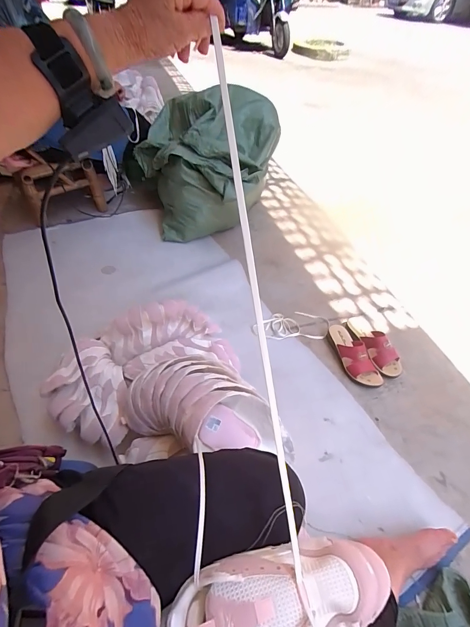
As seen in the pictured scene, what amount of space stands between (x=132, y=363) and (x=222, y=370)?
283mm

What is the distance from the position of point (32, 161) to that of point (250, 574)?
139.4 centimetres

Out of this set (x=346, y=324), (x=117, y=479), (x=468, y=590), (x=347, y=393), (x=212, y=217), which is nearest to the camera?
(x=117, y=479)

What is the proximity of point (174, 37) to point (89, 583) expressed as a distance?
499 mm

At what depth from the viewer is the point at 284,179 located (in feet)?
5.899

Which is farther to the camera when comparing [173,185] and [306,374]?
[173,185]

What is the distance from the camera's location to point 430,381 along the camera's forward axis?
38.08 inches

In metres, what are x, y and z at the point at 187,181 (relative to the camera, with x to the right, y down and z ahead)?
(-0.171, -0.479, 1.184)

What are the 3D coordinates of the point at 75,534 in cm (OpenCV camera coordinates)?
(-15.0, 20.8, 30.8)

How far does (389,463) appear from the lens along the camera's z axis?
31.84 inches

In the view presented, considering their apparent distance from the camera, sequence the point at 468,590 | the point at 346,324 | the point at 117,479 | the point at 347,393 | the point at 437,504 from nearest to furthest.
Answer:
the point at 117,479 → the point at 468,590 → the point at 437,504 → the point at 347,393 → the point at 346,324

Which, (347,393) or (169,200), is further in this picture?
(169,200)

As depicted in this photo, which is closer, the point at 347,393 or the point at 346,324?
the point at 347,393

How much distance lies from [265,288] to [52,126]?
3.183 ft

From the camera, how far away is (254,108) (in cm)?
136.3

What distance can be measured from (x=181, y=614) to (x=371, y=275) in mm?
1192

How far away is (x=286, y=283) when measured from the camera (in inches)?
48.44

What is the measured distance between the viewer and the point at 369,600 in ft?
1.126

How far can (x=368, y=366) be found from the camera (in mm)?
928

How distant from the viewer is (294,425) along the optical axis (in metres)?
0.861

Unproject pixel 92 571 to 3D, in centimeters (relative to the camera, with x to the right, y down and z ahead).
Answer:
(-12.5, 22.7, 28.8)

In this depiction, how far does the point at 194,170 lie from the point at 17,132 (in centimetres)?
95.9

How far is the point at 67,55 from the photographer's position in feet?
0.895
